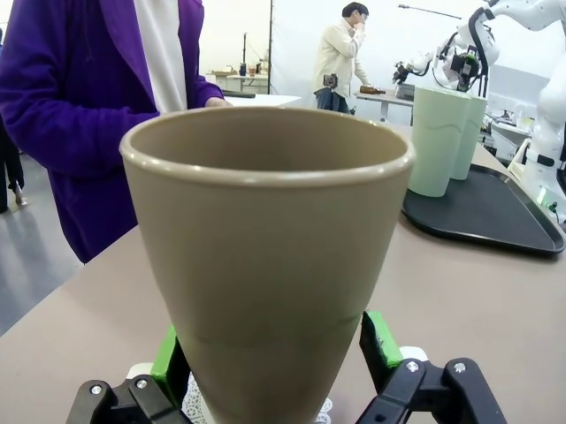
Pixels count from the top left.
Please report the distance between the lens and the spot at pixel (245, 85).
~3955mm
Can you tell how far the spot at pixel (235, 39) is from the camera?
~4017mm
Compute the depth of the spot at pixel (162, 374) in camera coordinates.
~94mm
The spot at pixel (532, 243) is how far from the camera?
~337mm
